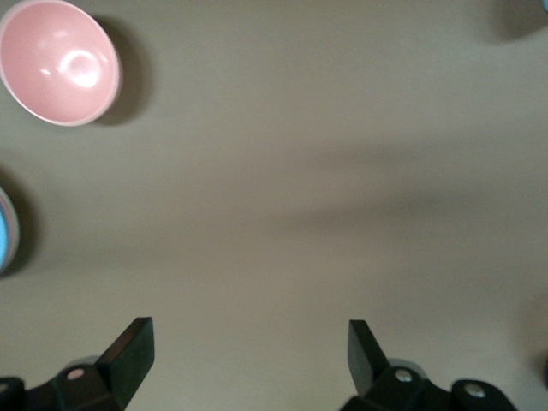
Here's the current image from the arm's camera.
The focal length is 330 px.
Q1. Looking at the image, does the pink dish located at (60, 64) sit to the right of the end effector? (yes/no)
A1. no

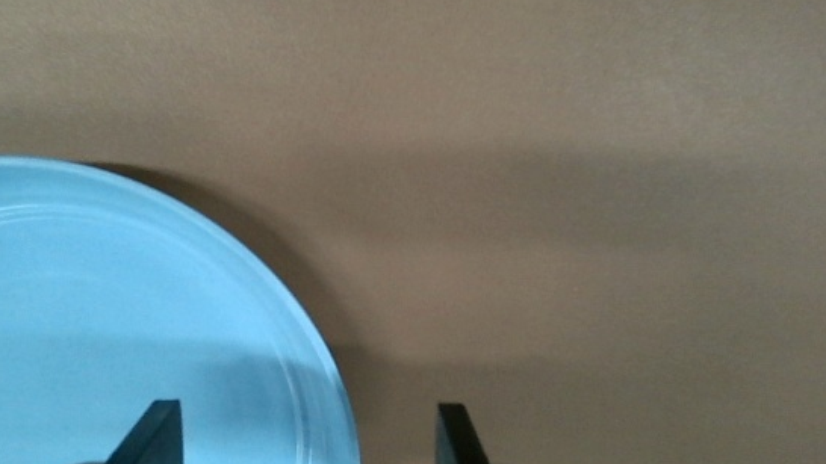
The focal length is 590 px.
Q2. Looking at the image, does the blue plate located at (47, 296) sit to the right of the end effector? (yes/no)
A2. no

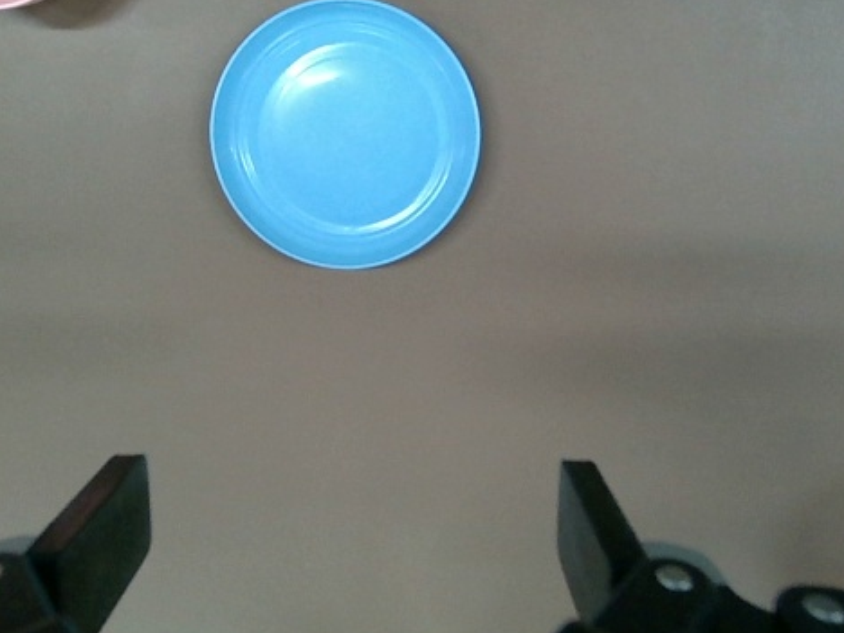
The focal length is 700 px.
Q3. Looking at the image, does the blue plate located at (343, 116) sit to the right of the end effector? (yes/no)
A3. no

